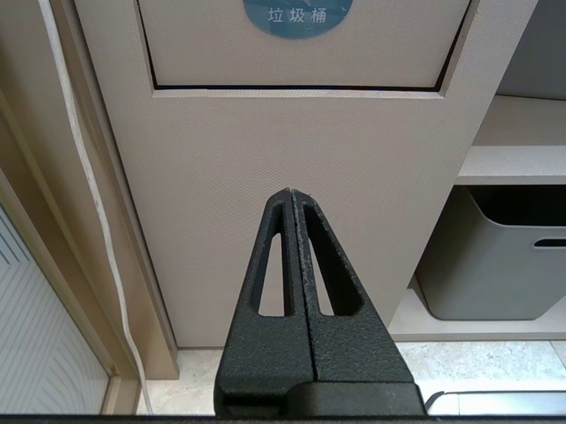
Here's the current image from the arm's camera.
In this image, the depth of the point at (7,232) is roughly 36 cm.
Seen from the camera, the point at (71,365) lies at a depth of 49 cm.
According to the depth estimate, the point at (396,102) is 41 cm from the camera.
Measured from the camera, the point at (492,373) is 77 cm away.
